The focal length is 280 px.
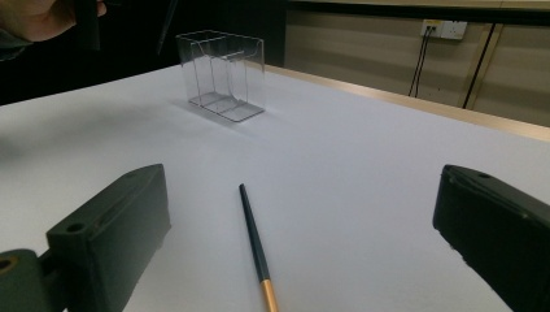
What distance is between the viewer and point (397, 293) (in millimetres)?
178

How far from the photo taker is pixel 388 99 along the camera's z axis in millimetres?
496

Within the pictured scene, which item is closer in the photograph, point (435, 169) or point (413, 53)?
point (435, 169)

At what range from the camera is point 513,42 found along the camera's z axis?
1.147 metres

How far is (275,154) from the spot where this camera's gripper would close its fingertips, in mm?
210

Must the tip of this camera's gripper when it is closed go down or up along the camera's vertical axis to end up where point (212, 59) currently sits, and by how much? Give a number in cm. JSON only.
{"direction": "up", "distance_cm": 12.9}

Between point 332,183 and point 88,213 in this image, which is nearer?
point 88,213

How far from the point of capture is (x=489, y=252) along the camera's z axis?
0.235 feet

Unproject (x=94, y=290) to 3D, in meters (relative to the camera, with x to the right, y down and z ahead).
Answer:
(-0.037, 0.028, 0.057)

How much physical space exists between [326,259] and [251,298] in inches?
2.33

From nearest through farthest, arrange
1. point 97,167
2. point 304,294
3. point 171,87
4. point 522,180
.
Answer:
point 304,294, point 522,180, point 97,167, point 171,87

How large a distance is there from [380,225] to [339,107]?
0.237 metres

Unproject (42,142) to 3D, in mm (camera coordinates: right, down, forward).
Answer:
(-298, -17, 359)

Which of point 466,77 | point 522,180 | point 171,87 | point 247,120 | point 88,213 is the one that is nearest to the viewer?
point 88,213

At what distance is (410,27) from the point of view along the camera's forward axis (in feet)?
4.318

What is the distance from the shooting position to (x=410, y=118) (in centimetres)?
38.8

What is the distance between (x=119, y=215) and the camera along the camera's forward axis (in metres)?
0.064

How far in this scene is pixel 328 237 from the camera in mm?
219

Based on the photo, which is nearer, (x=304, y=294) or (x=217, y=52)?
(x=304, y=294)

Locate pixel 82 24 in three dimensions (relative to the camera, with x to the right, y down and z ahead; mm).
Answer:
(-227, -155, 331)

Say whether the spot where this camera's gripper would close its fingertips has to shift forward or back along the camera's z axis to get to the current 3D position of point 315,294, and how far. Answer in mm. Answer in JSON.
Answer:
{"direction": "forward", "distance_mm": 67}

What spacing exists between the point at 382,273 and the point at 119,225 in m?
0.178

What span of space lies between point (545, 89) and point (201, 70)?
1.437 m

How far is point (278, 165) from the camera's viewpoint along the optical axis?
302 mm

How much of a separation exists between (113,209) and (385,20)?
157.2 cm

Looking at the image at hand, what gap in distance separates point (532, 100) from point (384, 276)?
1.464m

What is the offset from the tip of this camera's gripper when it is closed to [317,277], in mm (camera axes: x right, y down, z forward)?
(20, 76, 77)
